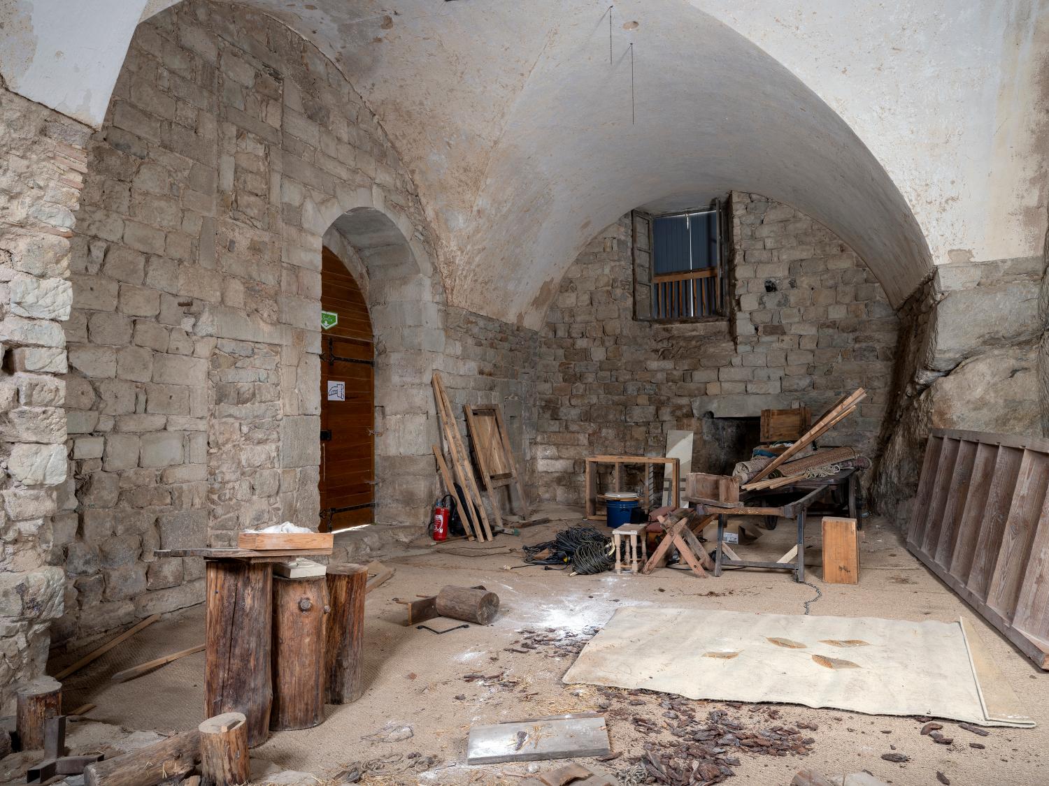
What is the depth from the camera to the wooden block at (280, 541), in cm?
272.8
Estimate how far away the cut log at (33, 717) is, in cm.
255.5
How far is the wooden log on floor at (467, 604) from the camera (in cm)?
428.9
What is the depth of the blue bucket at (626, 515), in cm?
737.1
